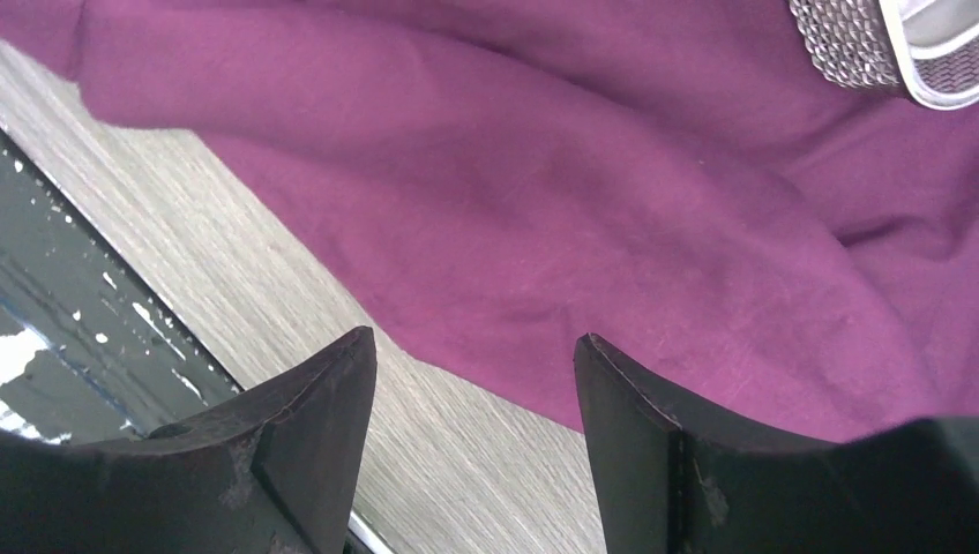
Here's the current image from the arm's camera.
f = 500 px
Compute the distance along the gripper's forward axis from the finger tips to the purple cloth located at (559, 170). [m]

0.114 m.

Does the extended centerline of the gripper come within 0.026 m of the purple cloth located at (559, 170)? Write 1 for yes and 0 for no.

0

